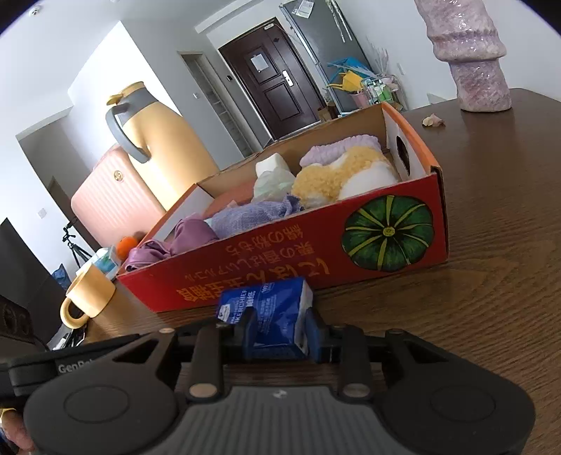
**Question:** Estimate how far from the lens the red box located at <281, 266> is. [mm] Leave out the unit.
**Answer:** 181

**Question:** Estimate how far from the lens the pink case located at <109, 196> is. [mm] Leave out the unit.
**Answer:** 513

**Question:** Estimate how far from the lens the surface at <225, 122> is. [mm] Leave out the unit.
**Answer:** 3240

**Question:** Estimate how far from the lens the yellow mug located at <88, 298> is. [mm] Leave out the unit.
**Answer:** 399

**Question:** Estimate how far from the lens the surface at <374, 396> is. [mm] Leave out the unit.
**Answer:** 53

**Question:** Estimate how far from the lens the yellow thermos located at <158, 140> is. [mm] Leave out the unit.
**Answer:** 388

